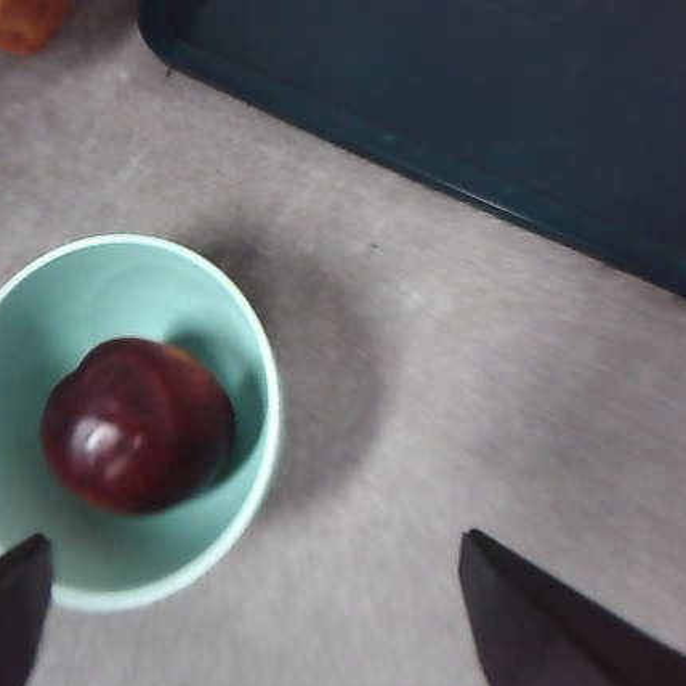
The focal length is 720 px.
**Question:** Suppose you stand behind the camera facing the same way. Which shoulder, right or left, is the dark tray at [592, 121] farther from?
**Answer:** left

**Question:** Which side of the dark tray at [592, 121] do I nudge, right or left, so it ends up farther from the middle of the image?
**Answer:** left

